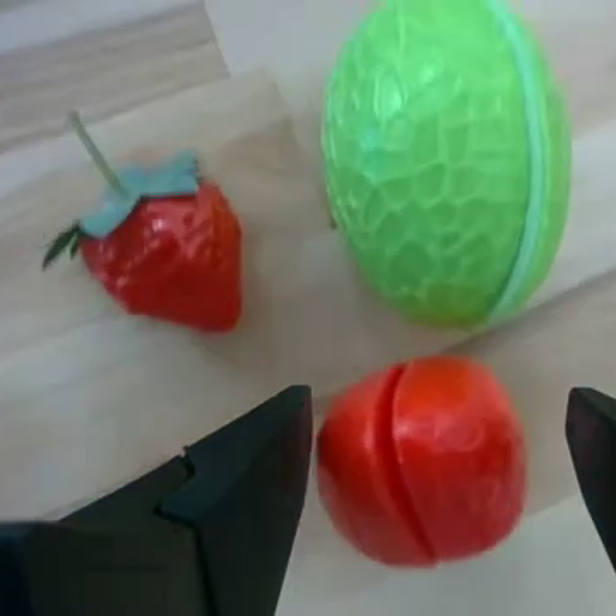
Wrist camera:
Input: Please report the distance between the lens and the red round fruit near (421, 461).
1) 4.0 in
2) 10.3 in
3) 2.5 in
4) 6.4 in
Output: 1)
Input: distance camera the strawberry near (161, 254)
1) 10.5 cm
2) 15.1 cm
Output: 1)
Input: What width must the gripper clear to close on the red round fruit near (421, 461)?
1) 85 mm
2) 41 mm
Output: 2)
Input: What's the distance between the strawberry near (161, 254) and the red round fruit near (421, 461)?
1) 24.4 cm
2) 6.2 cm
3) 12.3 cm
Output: 2)
